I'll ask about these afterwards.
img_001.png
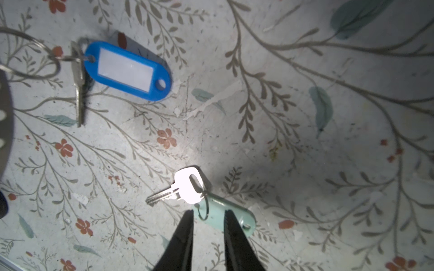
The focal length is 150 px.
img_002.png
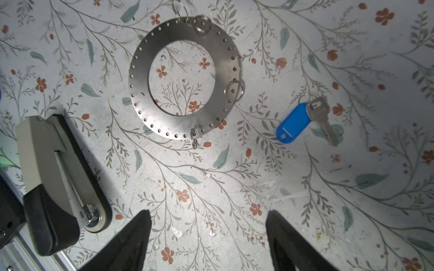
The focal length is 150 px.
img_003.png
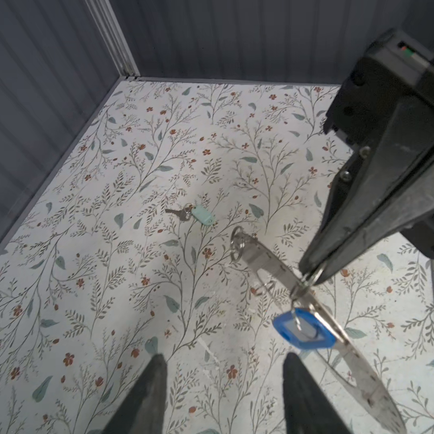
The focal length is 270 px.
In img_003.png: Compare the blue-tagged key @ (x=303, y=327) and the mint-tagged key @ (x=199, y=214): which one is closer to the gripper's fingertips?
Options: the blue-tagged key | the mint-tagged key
the blue-tagged key

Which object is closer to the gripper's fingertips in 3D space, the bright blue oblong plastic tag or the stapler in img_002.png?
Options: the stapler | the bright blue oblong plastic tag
the bright blue oblong plastic tag

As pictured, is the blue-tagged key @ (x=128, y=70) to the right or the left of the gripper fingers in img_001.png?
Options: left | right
left

